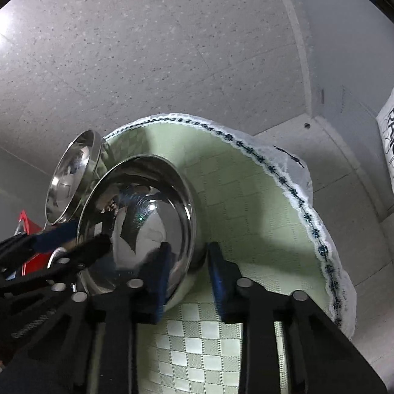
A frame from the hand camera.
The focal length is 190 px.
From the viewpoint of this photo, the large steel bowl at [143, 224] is 16.8 centimeters away.
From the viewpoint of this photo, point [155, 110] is 93.9 centimeters away.
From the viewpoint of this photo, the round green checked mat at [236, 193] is 15.4 centimeters away.
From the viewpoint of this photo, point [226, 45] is 68.1 centimeters away.
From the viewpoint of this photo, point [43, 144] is 87.2 centimeters away.
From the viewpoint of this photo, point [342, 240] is 73.9 centimeters away.
